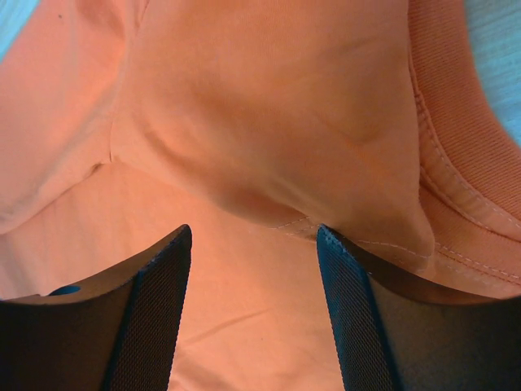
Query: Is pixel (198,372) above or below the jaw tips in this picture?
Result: In the picture, pixel (198,372) is below the jaw tips.
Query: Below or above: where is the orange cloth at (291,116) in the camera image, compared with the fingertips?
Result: The orange cloth at (291,116) appears above the fingertips in the camera image.
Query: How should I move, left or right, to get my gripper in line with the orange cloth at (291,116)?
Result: I'm going with right.
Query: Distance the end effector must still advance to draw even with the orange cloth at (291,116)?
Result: 27mm.
